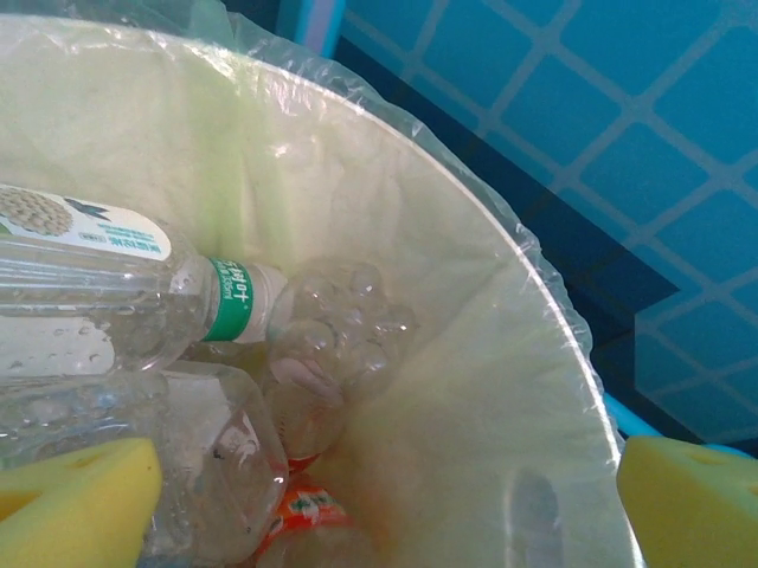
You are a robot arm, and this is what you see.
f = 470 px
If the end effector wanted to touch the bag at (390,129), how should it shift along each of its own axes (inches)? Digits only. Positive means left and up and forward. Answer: (-0.1, 2.0, 4.0)
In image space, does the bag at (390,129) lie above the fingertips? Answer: yes
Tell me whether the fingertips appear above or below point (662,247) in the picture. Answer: below
